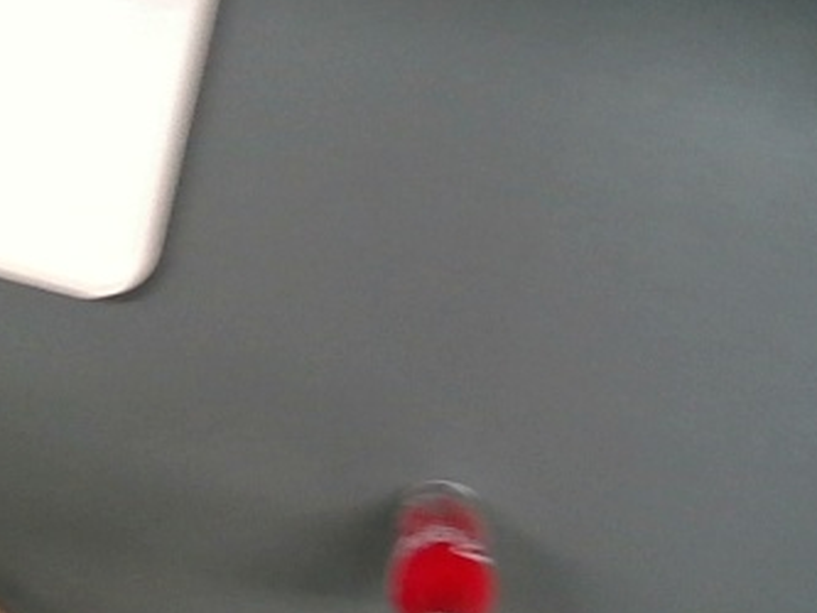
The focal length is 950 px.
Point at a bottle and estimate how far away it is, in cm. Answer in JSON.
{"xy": [437, 570], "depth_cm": 47.9}
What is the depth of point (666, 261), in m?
0.56
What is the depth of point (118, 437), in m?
0.60
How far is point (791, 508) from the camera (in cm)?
58.9
